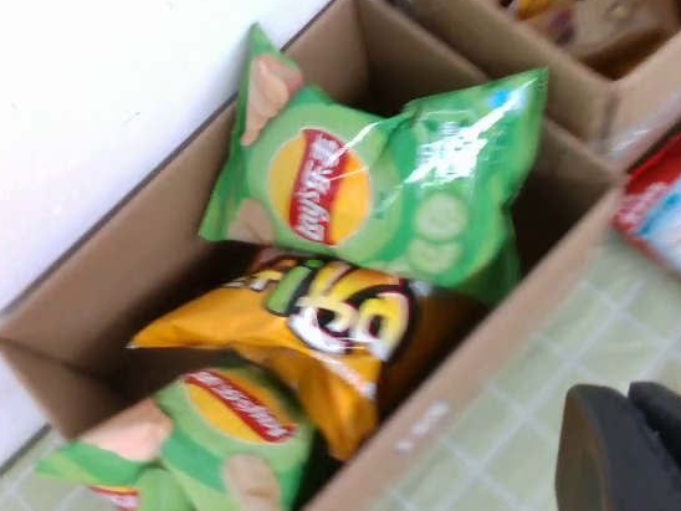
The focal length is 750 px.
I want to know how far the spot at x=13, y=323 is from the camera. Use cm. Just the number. 44.5
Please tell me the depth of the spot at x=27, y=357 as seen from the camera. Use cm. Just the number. 46.2
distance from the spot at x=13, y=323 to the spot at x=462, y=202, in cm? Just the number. 27.2
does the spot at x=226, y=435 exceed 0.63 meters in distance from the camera Nope
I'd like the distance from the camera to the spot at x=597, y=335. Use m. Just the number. 0.522
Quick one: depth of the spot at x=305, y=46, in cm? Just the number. 47.4
